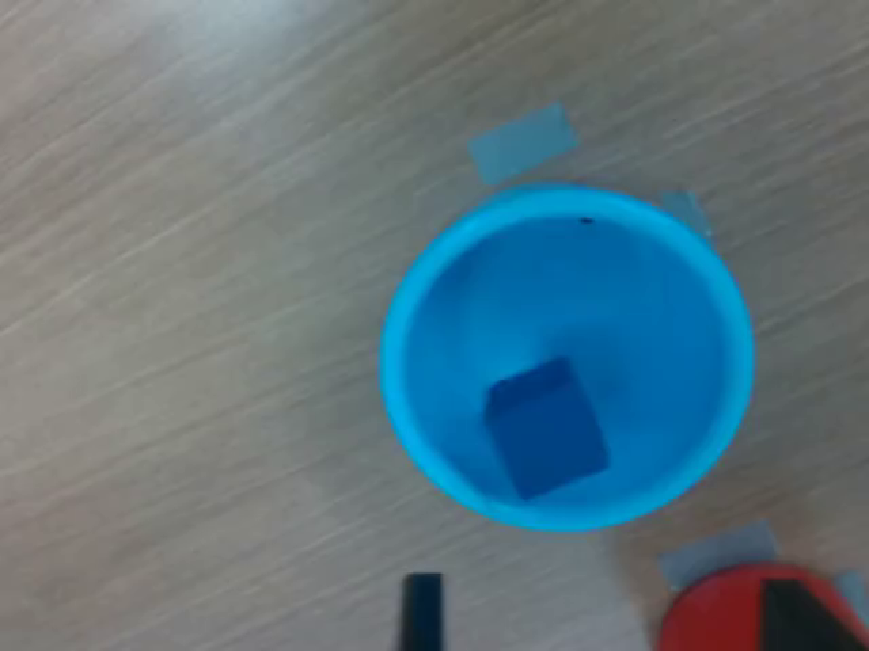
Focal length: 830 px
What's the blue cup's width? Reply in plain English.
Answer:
Just about 100 mm.
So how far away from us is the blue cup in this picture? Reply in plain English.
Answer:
About 233 mm.
